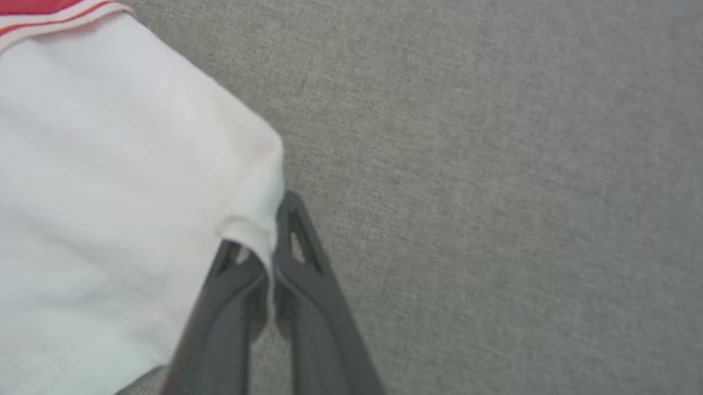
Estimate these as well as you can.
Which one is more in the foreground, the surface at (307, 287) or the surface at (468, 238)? surface at (307, 287)
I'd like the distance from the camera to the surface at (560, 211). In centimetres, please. 19.6
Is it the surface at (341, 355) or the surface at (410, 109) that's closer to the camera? surface at (341, 355)
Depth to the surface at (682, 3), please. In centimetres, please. 26.4
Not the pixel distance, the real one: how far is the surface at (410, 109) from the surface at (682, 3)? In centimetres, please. 17.9
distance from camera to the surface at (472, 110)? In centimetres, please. 20.1
